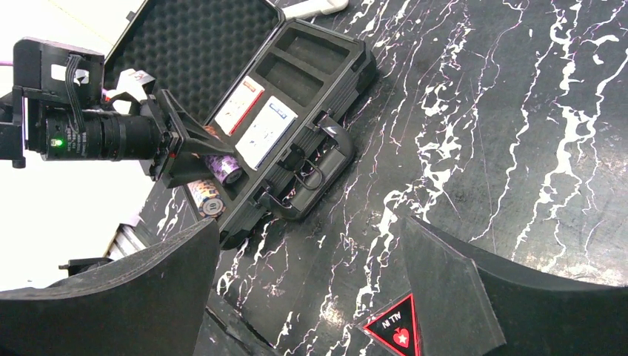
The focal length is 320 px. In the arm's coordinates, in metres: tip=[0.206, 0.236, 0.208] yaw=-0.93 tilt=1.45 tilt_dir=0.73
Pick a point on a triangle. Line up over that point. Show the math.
Triangle: pixel (393, 328)
Where the gripper would land: (436, 291)
Offset right in the picture ~ -0.043 m
Offset up in the picture ~ -0.027 m
Picture right, in the arm's axes = (cos(yaw), sin(yaw)) = (cos(-0.93), sin(-0.93)) = (0.598, -0.802)
Picture up, in the arm's axes = (-sin(yaw), cos(yaw)) = (0.802, 0.598)
Move = offset right * picture right + offset up * picture up = -0.043 * (0.598, -0.802) + (-0.027) * (0.802, 0.598) = (-0.047, 0.018) m
Target = tip + move = (0.206, 0.236) + (-0.047, 0.018) = (0.159, 0.254) m
Distance to move = sqrt((-0.047)**2 + 0.018**2) = 0.050 m
Already lined up (within 0.02 m)? 0.050 >= 0.02, so no
